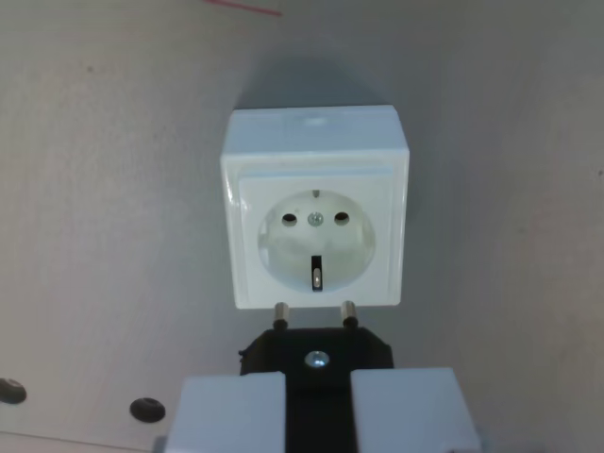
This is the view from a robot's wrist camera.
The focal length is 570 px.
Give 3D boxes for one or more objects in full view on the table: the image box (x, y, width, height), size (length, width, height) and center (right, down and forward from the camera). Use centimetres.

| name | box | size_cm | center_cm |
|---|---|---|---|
| white power socket | [221, 106, 188, 203] | [6.0, 6.0, 5.1] | [0.5, -1.0, 21.4] |

